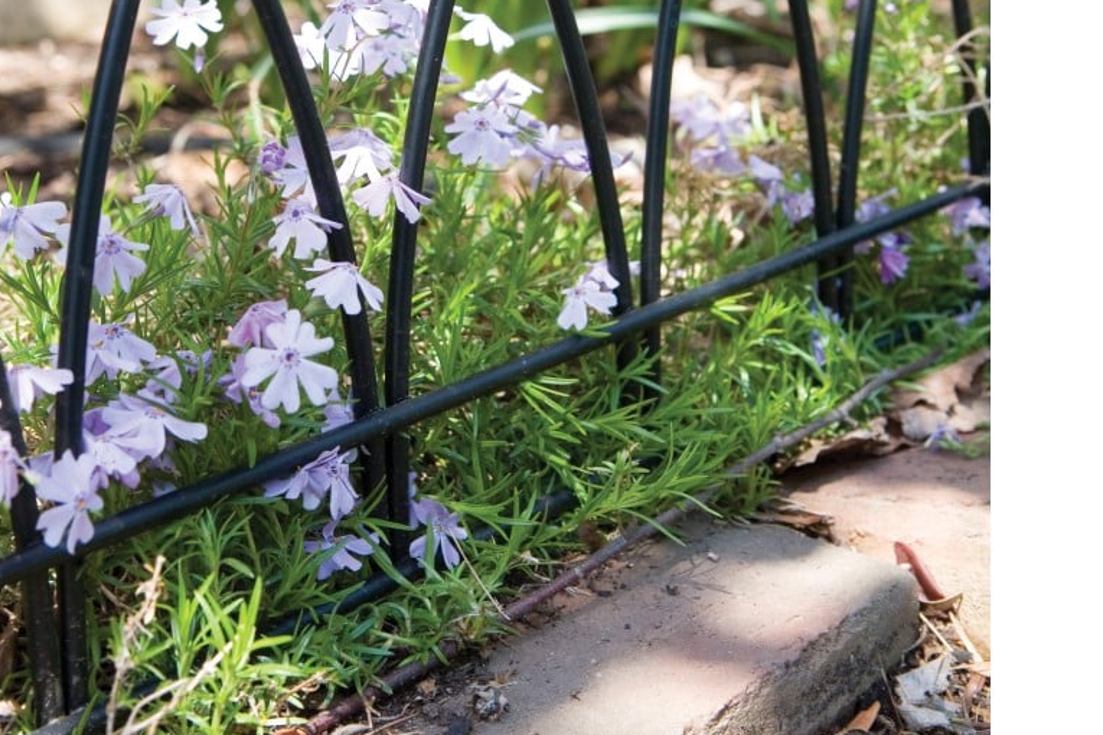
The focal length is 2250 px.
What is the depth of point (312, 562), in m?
0.608
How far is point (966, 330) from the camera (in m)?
0.835
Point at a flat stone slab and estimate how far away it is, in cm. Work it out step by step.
Pixel: (911, 518)
Opposite edges: (813, 463), (989, 564)
Apparent size = √((989 - 813)² + (564 - 463)²) = 203 px
Physical size ≈ 6.6 cm
Distance = focal length × physical size / apparent size = 2250 × 6.6 / 203 = 73.2 cm
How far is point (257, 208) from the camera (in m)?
0.645
